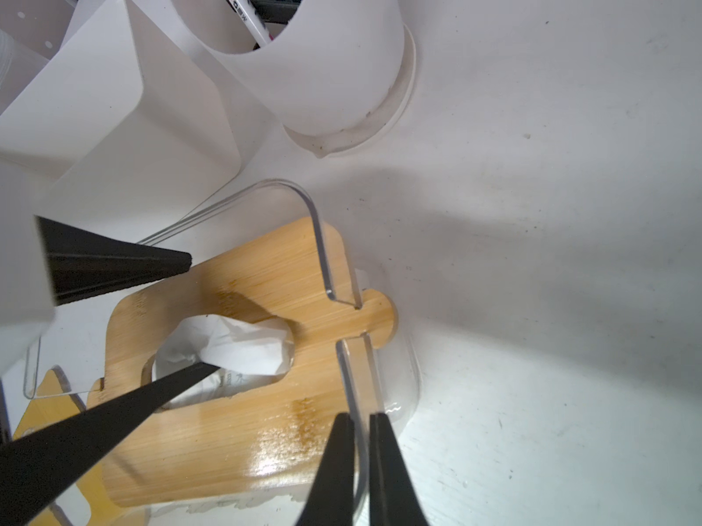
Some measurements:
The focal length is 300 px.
[INFO] Distance (pixel [264, 243], pixel [558, 385]) (cm): 17.3
[INFO] pixel [558, 385] depth value (cm): 16.0
[INFO] measured depth of pixel [622, 142] (cm): 16.9
[INFO] measured distance pixel [259, 335] to pixel [622, 142] (cm): 22.5
[INFO] pixel [654, 318] range from camera (cm): 14.9
[INFO] pixel [213, 197] distance from lens (cm): 28.6
[INFO] pixel [259, 335] distance to camera (cm): 12.8
[INFO] pixel [213, 197]–pixel [654, 318] distance (cm): 33.2
